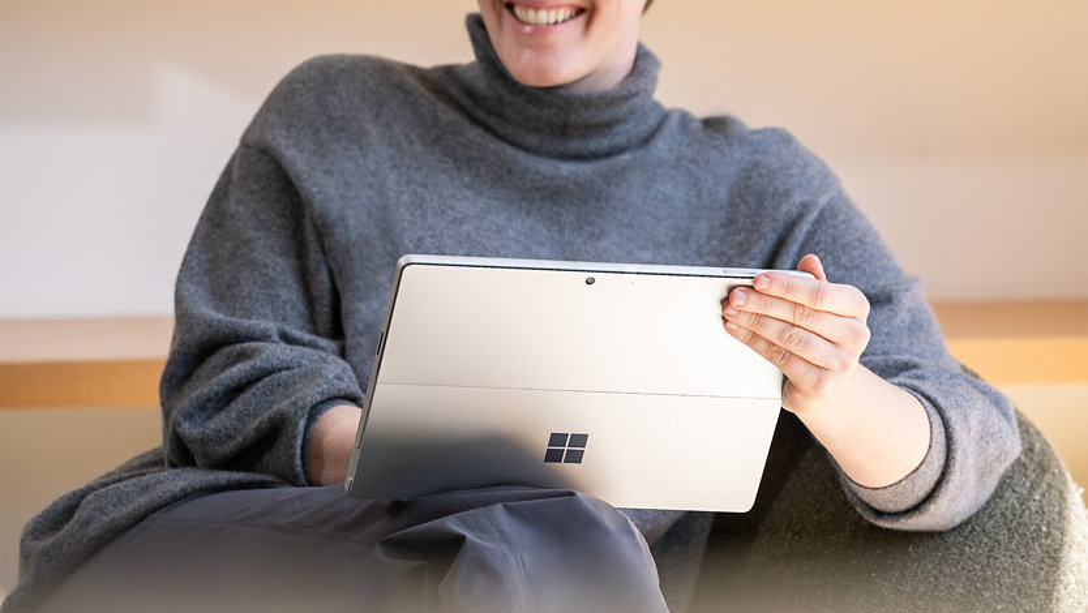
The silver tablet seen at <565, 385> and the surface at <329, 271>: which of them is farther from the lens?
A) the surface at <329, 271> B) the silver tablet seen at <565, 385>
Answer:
A) the surface at <329, 271>
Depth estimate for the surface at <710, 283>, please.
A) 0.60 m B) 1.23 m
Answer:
B) 1.23 m
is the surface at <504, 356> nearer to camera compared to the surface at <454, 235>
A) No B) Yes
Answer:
B) Yes
